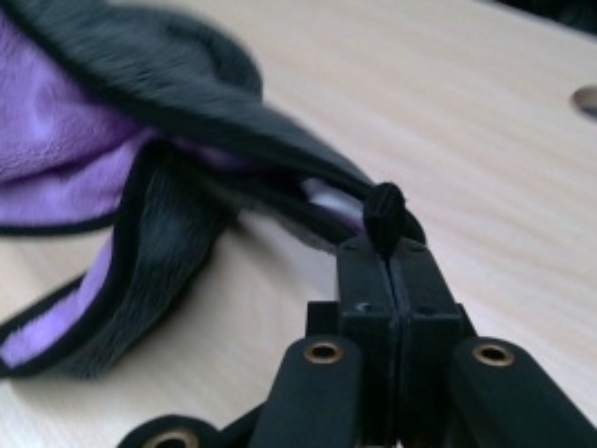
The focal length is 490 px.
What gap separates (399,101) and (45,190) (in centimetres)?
22.5

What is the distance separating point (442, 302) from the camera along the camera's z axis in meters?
0.077

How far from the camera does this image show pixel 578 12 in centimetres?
184.3

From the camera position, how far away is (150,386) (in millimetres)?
203

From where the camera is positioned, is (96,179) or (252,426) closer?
(252,426)

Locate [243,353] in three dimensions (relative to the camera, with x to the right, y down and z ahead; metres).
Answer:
(-0.023, 0.056, 0.211)

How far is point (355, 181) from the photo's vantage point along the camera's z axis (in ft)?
0.482

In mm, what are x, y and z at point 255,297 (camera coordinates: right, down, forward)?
(-20, 35, 229)

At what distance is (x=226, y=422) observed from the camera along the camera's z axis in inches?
7.49

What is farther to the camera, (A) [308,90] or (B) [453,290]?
(A) [308,90]

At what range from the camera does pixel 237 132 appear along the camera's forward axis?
0.555 ft

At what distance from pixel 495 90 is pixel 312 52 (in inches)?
5.59

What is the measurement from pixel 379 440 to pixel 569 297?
182 millimetres

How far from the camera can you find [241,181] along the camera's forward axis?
0.613 ft

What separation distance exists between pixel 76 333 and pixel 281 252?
3.94 inches

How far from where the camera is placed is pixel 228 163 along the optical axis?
0.194m

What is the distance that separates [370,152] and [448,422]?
9.37 inches

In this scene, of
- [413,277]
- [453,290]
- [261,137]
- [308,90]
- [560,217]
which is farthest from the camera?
[308,90]

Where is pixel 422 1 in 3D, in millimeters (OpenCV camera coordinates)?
(114, -205, 443)

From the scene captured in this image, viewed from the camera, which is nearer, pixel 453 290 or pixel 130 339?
pixel 130 339

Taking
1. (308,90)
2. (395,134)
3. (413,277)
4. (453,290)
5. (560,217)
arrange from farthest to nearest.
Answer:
(308,90) → (395,134) → (560,217) → (453,290) → (413,277)

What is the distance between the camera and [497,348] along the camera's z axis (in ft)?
0.227

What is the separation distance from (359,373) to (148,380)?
16.2cm
